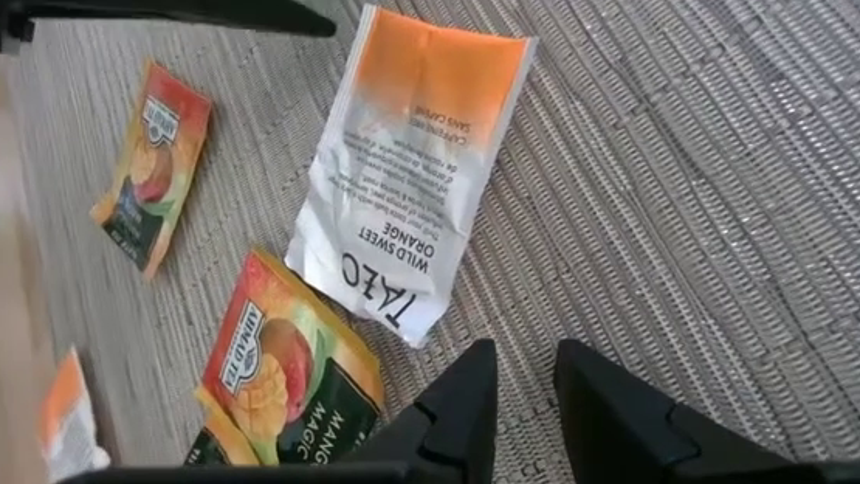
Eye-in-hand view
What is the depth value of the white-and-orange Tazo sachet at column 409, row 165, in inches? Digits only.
5.2
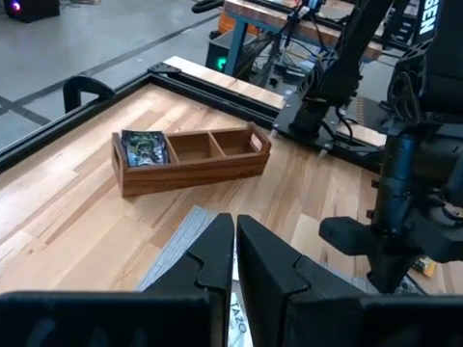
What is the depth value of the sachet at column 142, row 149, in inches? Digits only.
18.2
